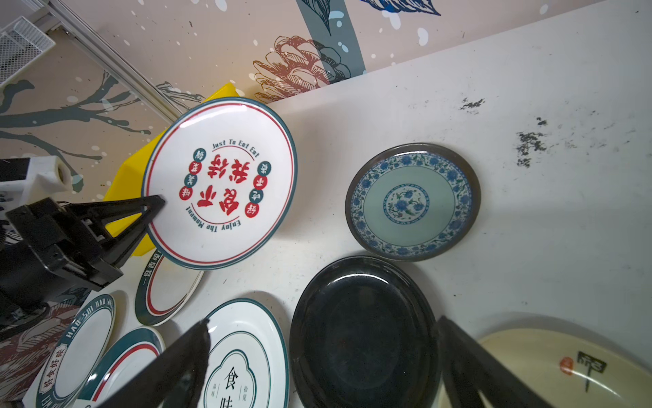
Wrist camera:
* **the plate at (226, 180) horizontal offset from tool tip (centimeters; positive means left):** 12.0
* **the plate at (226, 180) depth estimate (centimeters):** 27.5
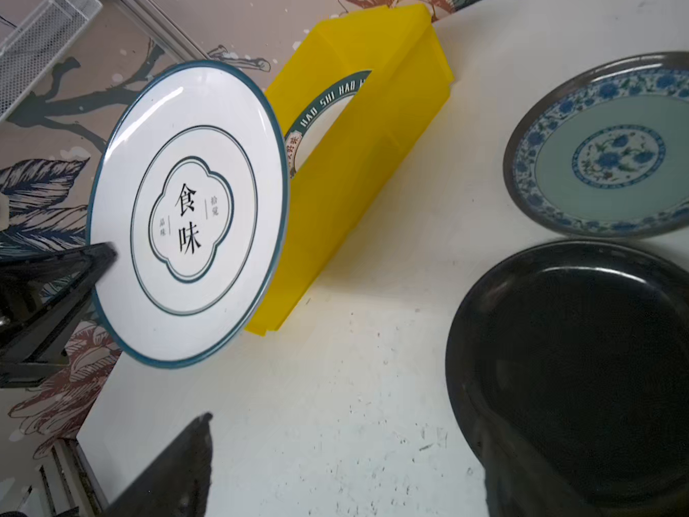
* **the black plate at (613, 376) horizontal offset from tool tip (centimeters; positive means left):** -15.0
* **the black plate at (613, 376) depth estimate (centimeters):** 19.5
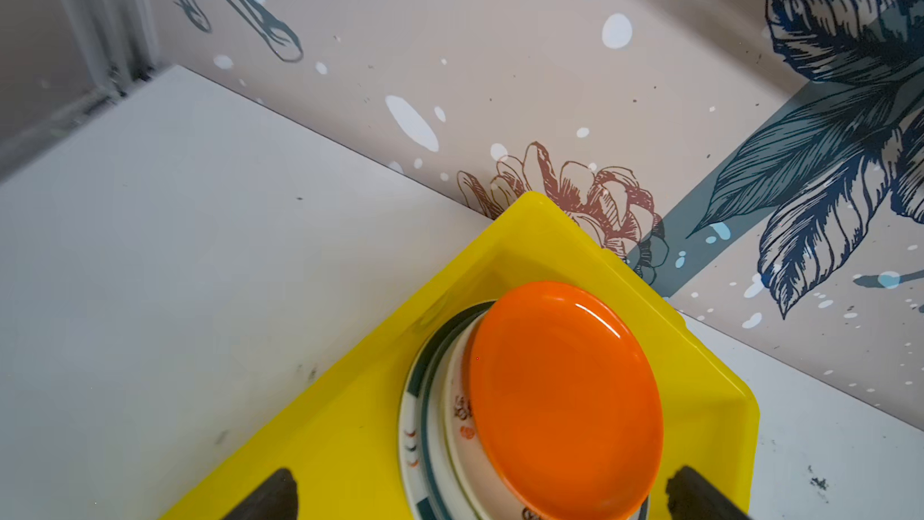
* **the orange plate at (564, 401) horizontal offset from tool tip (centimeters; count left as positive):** -5.6
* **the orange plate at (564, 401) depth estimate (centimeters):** 25.8
